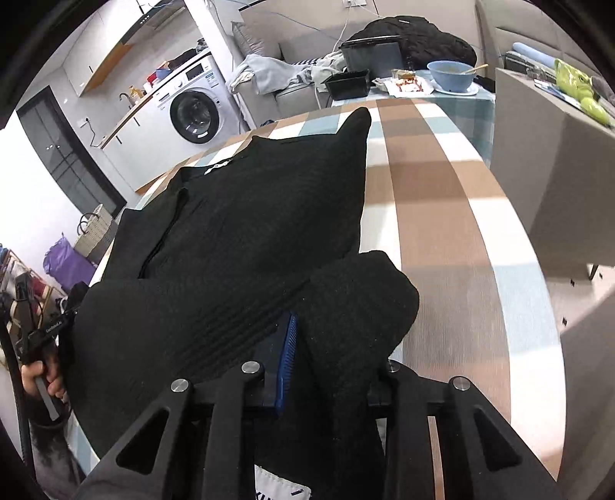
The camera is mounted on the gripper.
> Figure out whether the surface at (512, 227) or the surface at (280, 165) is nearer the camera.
surface at (512, 227)
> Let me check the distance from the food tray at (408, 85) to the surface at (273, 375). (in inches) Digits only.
37.7
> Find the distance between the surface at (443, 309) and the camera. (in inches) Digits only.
5.5
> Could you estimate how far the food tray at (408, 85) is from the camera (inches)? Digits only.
24.4
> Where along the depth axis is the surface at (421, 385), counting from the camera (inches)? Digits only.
2.7
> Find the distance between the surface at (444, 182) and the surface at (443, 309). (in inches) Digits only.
5.4
